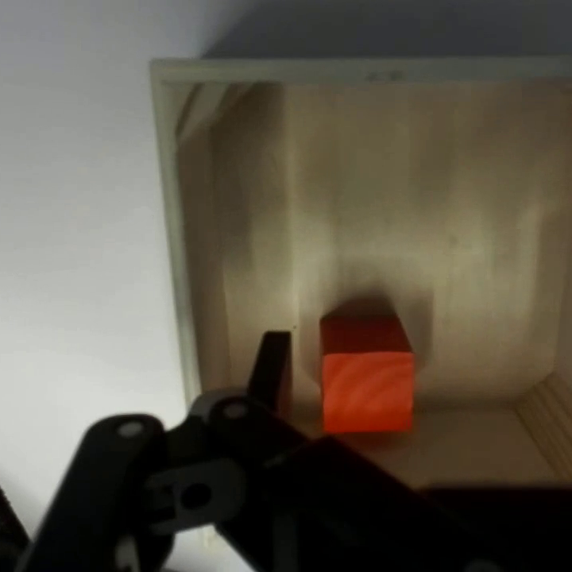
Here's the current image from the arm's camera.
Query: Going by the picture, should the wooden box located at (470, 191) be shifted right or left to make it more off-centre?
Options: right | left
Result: right
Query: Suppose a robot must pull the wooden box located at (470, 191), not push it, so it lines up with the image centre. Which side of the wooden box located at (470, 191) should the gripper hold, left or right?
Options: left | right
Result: left
